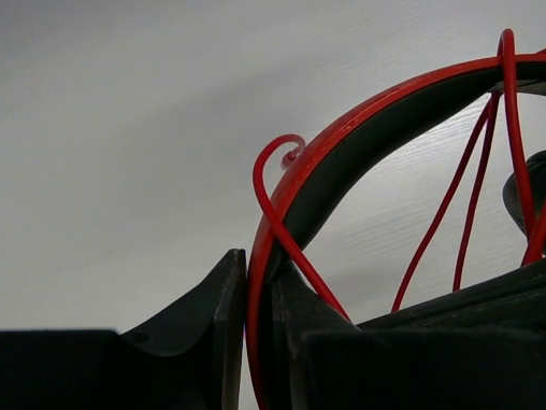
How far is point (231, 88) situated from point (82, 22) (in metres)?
0.17

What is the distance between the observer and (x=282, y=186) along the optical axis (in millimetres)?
120

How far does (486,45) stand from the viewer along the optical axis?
1.228 feet

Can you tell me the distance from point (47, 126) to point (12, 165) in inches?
2.05

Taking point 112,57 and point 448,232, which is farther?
point 112,57

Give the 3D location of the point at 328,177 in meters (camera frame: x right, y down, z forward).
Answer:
(0.015, -0.008, 0.116)

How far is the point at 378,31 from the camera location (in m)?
0.39

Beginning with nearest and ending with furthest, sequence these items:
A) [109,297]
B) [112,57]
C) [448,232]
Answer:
[448,232] < [109,297] < [112,57]

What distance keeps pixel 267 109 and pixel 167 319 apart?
327 millimetres

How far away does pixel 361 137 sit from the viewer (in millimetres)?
115

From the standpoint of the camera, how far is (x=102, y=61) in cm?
41.8

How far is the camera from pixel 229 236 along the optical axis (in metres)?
0.38

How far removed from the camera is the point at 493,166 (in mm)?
360

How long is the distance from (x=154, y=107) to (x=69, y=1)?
0.15 metres

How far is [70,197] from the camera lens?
403mm

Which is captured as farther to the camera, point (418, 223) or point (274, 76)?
point (274, 76)

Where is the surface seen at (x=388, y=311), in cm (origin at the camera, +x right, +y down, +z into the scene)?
(9.9, 9.1, 35.6)
